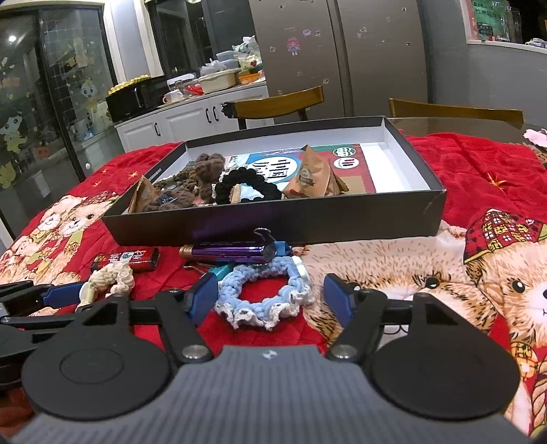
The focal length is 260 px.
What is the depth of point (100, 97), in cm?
174.4
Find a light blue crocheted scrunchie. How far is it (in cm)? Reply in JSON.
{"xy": [265, 313], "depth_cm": 14.4}
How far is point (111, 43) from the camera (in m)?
1.68
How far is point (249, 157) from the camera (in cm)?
36.6
